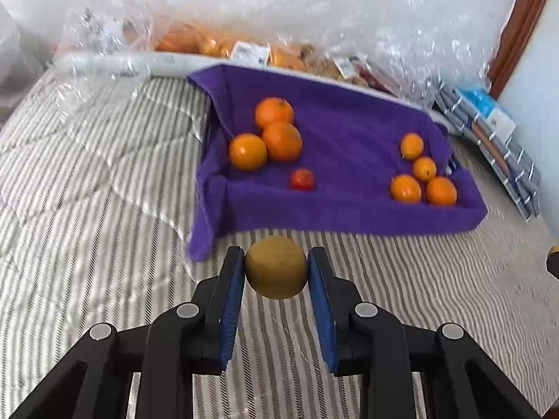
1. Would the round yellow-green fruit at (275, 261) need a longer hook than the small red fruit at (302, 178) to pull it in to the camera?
no
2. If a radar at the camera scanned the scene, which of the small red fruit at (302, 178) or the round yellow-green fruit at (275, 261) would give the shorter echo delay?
the round yellow-green fruit
